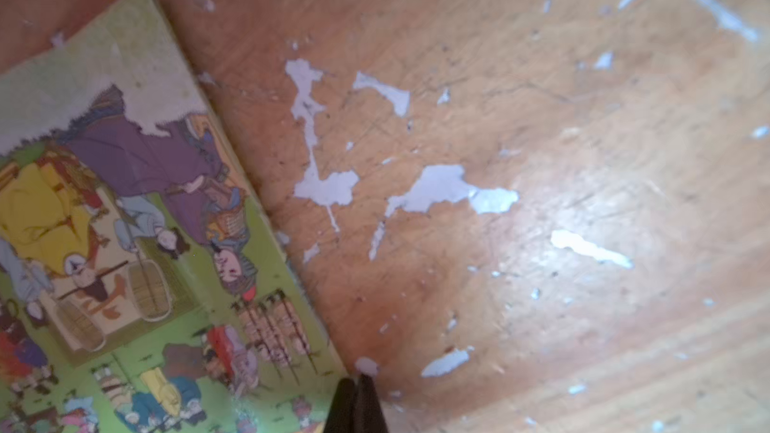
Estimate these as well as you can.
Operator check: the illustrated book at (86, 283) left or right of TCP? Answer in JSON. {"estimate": "left"}
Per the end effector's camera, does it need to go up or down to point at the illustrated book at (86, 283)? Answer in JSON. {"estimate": "up"}
